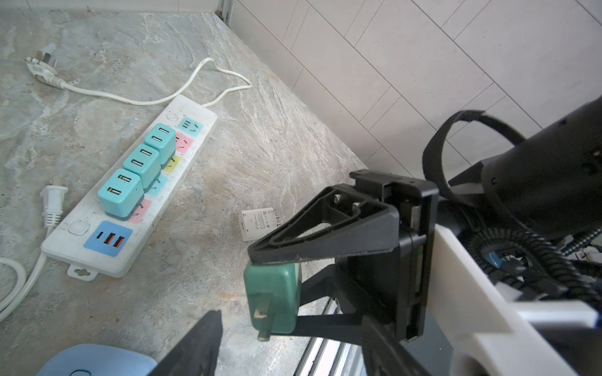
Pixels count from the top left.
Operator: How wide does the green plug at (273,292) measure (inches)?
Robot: About 1.2 in.
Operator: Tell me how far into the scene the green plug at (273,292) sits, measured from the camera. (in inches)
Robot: About 4.9 in.
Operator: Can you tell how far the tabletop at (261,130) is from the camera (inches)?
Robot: About 19.4 in.
